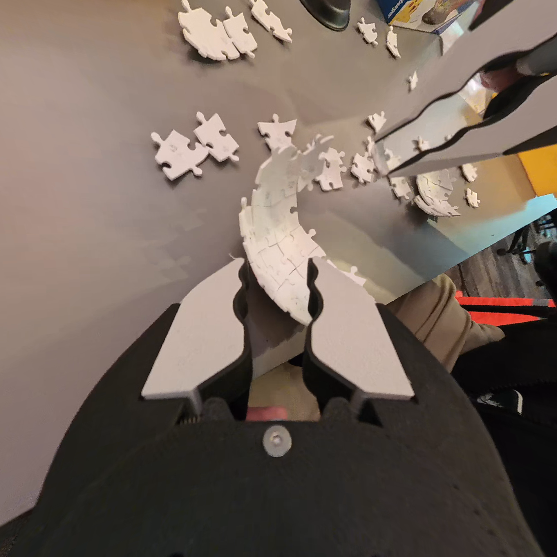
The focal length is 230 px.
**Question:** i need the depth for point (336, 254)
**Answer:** 21.1 cm.

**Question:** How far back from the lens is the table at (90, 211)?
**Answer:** 12.7 cm.

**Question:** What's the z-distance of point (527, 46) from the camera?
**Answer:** 12.2 cm.

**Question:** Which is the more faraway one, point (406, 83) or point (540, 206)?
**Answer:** Point (540, 206).

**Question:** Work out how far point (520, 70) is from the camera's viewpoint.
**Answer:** 15.3 cm.

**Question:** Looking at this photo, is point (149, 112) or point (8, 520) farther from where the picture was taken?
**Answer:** Point (149, 112).

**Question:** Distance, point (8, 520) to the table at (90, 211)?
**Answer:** 14.0 cm.

